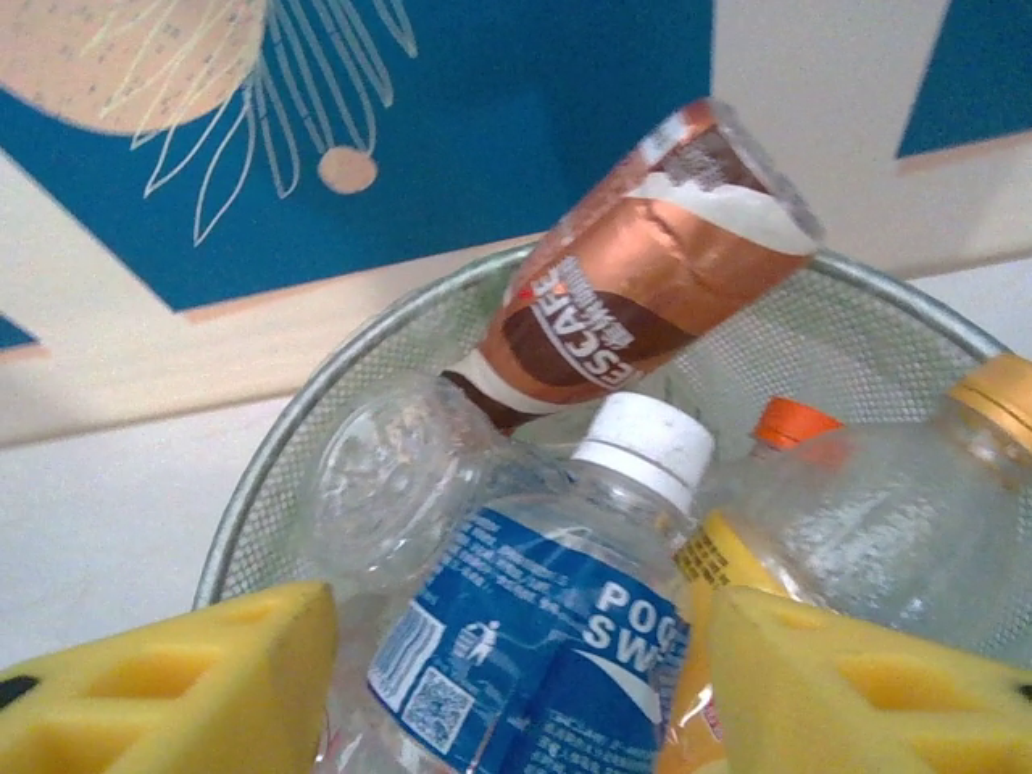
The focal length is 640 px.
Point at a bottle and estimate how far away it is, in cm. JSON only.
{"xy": [536, 652], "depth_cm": 12.1}
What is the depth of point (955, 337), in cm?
18.5
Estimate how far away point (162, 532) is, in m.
0.549
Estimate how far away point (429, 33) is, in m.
0.333
